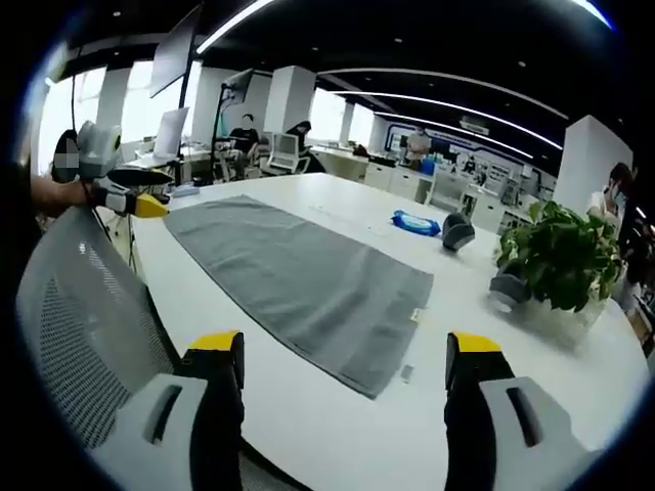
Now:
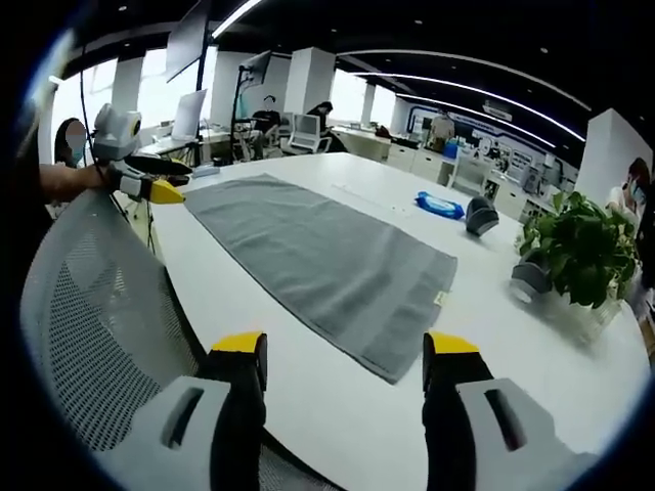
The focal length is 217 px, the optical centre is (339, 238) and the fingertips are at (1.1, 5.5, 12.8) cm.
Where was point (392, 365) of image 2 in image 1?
[370, 382]
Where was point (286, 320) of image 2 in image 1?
[263, 339]
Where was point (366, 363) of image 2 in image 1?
[345, 380]
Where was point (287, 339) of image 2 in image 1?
[265, 357]
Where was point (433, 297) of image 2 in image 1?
[409, 314]
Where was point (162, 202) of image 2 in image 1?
[146, 216]
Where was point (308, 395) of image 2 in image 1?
[288, 410]
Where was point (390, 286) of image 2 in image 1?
[366, 305]
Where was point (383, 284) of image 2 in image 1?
[359, 304]
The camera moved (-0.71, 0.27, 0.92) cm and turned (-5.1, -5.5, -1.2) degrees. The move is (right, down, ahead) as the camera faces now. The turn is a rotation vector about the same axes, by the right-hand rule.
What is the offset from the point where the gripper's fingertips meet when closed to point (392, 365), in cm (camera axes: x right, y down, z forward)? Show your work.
In image 1: (370, 382)
Lens distortion: too large to triangulate
Depth by eye ≈ 22.1 cm
Right of the camera ≈ 6.3 cm
Down from the camera ≈ 15.3 cm
Offset = (right, down, depth) − fingertips = (6.3, 15.3, 22.1) − (1.1, 5.5, 12.8) = (5.2, 9.8, 9.3) cm
Between the fingers? no
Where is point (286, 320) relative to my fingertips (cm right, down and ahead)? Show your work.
In image 1: (263, 339)
Lens distortion: too large to triangulate
Depth by eye ≈ 26.1 cm
Right of the camera ≈ -6.9 cm
Down from the camera ≈ 10.8 cm
Offset = (right, down, depth) − fingertips = (-6.9, 10.8, 26.1) − (1.1, 5.5, 12.8) = (-8.0, 5.3, 13.3) cm
Between the fingers? no
